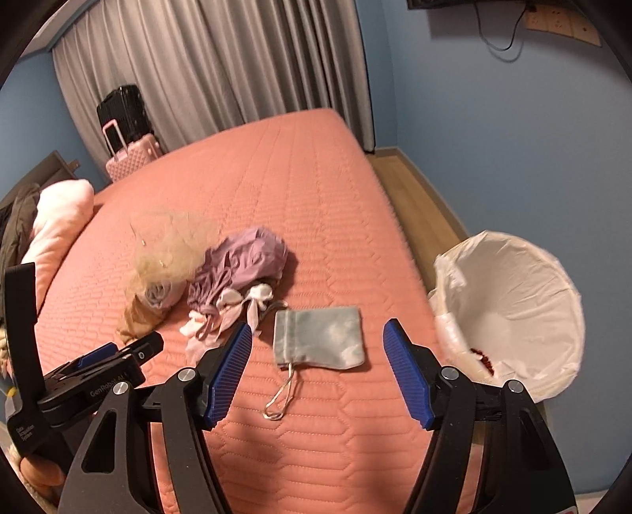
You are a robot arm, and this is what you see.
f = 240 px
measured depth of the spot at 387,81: 122.0 cm
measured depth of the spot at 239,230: 42.7 cm
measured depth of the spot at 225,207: 49.5 cm
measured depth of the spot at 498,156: 57.2 cm
